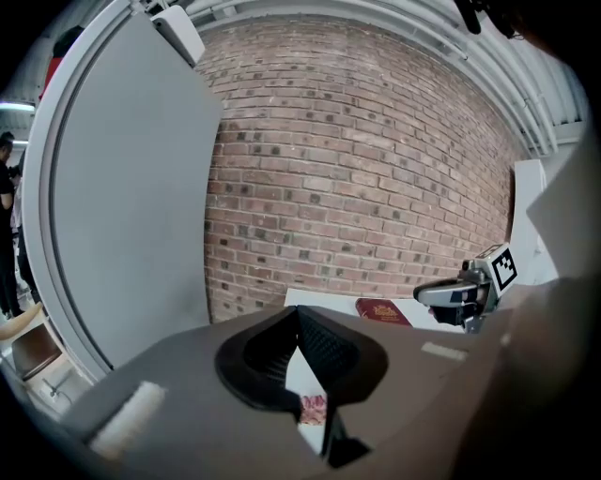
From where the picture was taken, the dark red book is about 46.2cm away.
